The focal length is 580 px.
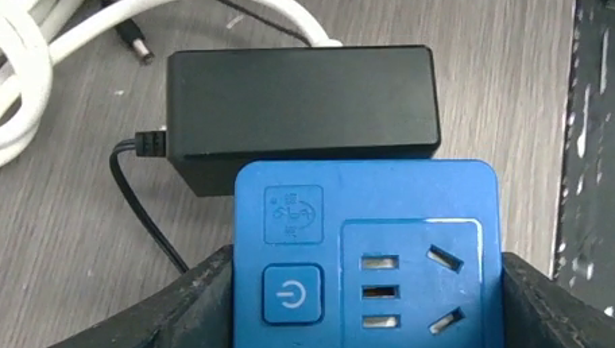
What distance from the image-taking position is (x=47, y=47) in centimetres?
22.8

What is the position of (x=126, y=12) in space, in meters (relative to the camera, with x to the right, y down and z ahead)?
(-0.070, -0.063, 0.240)

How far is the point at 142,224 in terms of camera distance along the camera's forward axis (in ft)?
0.82

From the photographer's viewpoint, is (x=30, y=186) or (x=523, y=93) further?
(x=523, y=93)

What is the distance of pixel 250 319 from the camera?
125mm

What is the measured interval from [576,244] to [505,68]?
98mm

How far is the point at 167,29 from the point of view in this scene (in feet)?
0.90

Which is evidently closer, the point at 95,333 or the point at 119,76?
the point at 95,333

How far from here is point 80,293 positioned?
0.784 ft

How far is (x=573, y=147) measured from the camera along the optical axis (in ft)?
0.96

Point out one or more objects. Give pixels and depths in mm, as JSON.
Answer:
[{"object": "blue socket block", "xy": [366, 296], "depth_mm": 124}]

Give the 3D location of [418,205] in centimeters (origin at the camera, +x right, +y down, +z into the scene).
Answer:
(2.5, 0.7, 12.7)

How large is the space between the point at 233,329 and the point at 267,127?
0.167 feet

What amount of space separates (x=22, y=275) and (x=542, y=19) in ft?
0.92

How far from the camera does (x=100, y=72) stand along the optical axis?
0.26 m

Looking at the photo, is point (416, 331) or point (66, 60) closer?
point (416, 331)

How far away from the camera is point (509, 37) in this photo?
303 millimetres
